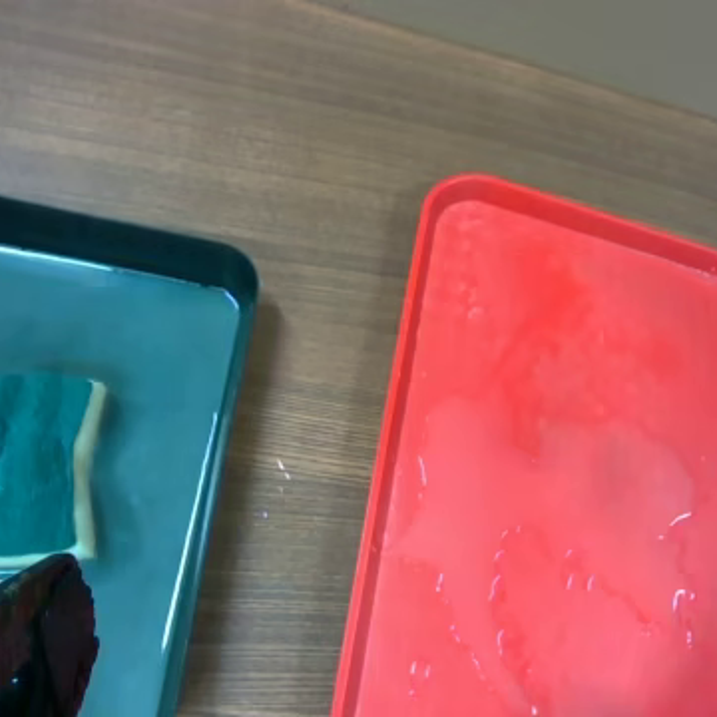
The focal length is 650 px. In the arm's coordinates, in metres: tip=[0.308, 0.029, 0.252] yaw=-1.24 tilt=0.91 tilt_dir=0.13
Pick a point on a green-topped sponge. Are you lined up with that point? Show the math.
Green-topped sponge: pixel (28, 520)
Going straight down, the gripper lands at: (278, 631)
Error right in the image: about -0.119 m
Error up in the image: about 0.044 m
Image right, in the arm's axes = (cos(yaw), sin(yaw)) = (cos(-1.24), sin(-1.24)) = (0.325, -0.946)
Image up, in the arm's axes = (-sin(yaw), cos(yaw)) = (0.946, 0.325)
Move = error right * image right + error up * image up = -0.119 * (0.325, -0.946) + 0.044 * (0.946, 0.325) = (0.003, 0.127) m
Goal = tip + move = (0.308, 0.029) + (0.003, 0.127) = (0.311, 0.156) m
Distance to move = sqrt(0.003^2 + 0.127^2) = 0.127 m
Lined up (within 0.02 m)? 0.127 >= 0.02, so no
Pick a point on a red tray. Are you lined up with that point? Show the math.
Red tray: pixel (592, 469)
Going straight down, the gripper lands at: (278, 631)
Error right in the image: about 0.187 m
Error up in the image: about 0.100 m
Image right, in the arm's axes = (cos(yaw), sin(yaw)) = (cos(-1.24), sin(-1.24)) = (0.325, -0.946)
Image up, in the arm's axes = (-sin(yaw), cos(yaw)) = (0.946, 0.325)
Move = error right * image right + error up * image up = 0.187 * (0.325, -0.946) + 0.100 * (0.946, 0.325) = (0.155, -0.144) m
Goal = tip + move = (0.308, 0.029) + (0.155, -0.144) = (0.463, -0.115) m
Distance to move = sqrt(0.155^2 + (-0.144)^2) = 0.212 m
Lined up (within 0.02 m)? 0.212 >= 0.02, so no
